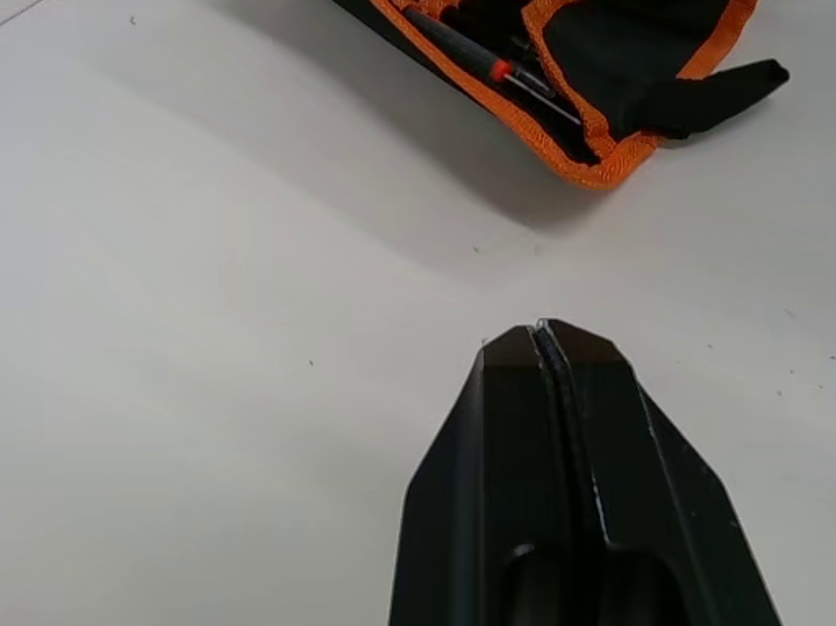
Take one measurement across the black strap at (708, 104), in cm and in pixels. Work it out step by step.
True span ~ 1.7 cm
Opposite edges: (703, 77), (713, 127)
Span in pixels = sqrt((713 - 703)**2 + (127 - 77)**2) = 51 px
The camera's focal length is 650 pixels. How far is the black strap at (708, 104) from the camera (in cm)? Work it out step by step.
Distance from the camera = focal length * true span / span in pixels = 650 * 1.7 / 51 = 21.7 cm
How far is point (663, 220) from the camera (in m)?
0.20
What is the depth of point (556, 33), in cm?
23.7
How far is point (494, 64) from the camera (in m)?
0.21
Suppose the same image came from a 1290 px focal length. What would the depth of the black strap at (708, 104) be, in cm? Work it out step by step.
Distance from the camera = focal length * true span / span in pixels = 1290 * 1.7 / 51 = 43.0 cm
